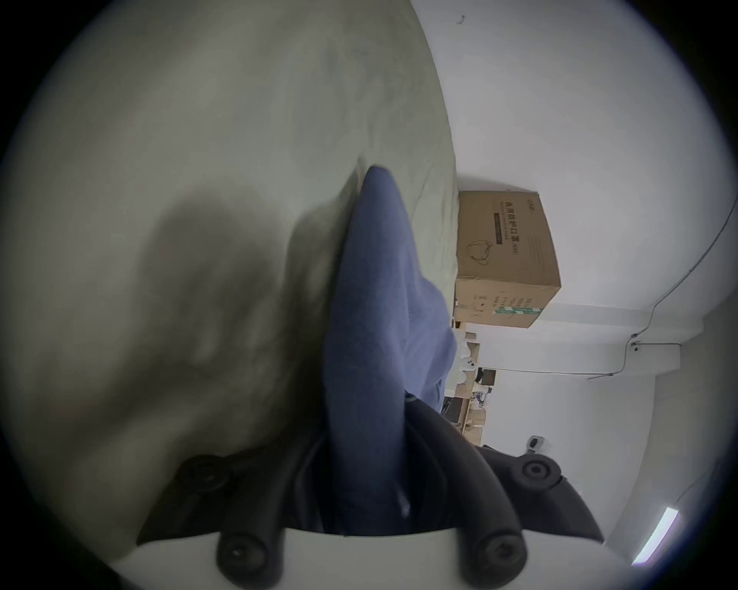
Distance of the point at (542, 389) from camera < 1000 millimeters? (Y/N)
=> N
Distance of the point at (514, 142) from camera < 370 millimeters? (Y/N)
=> N
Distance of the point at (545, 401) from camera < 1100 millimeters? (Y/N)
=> N
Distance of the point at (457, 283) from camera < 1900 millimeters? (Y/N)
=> Y
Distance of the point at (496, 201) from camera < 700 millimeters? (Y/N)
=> N
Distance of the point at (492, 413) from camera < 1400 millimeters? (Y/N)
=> N
